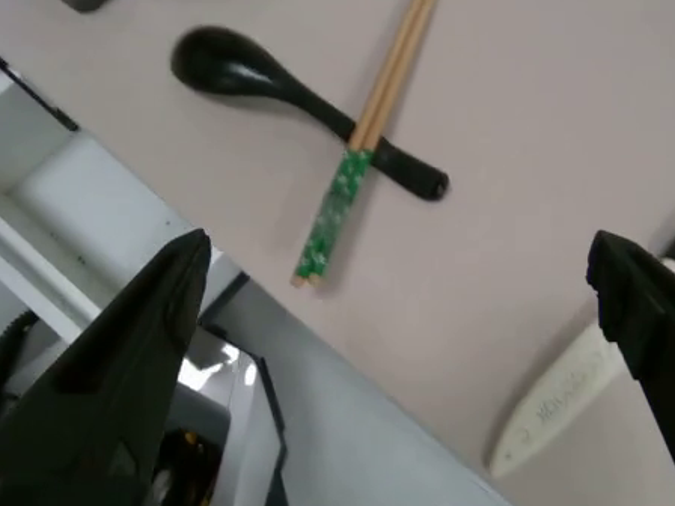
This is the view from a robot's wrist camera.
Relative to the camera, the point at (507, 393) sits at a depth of 0.227 meters.
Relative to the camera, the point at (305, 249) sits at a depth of 0.224 meters.
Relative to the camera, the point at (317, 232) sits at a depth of 0.224 meters.
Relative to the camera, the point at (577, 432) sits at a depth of 0.225 meters.
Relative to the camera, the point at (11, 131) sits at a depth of 0.592 meters.
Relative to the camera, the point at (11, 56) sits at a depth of 0.252 meters.
